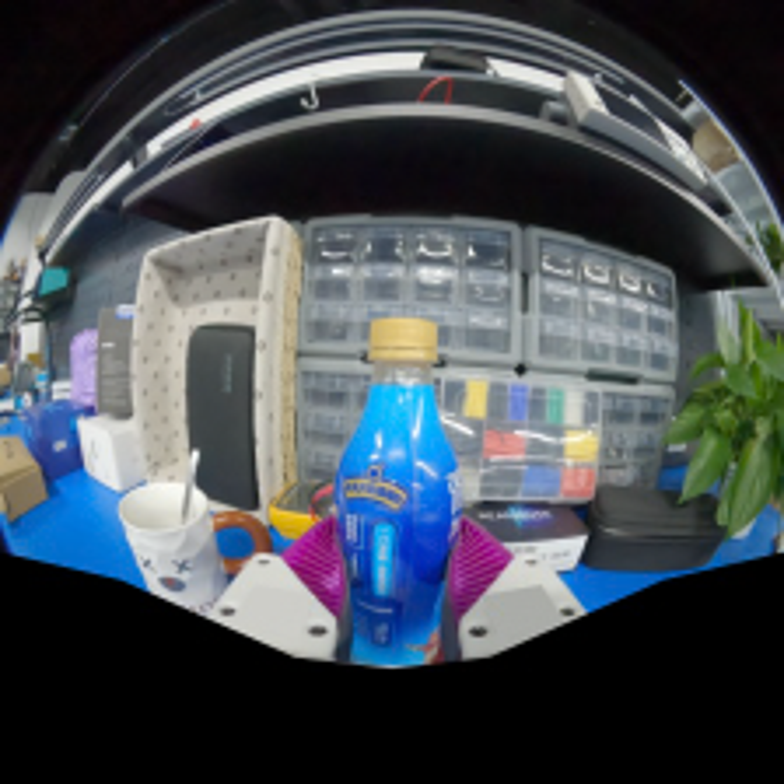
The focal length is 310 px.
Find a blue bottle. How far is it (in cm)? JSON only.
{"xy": [397, 498], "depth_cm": 10.0}
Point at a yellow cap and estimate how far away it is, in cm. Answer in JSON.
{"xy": [390, 337], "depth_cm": 10.8}
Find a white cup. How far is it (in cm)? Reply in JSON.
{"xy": [180, 565], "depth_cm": 14.0}
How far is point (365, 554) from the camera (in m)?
0.101
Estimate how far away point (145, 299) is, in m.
0.313
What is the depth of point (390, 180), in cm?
34.2
